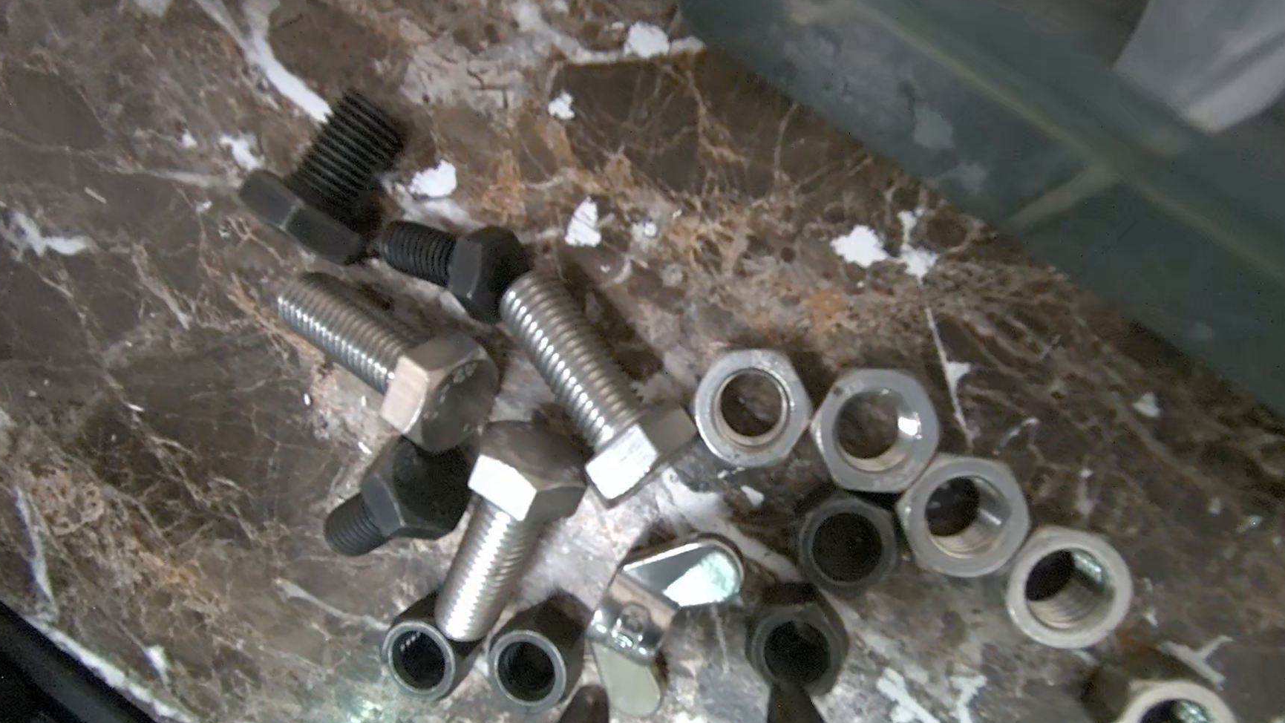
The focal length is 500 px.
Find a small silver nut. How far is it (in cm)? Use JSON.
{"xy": [880, 473], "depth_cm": 10.2}
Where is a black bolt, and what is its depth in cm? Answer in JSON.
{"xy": [316, 203], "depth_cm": 10.9}
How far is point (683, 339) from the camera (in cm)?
11.8
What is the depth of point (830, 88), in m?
0.090
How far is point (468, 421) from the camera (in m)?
0.120
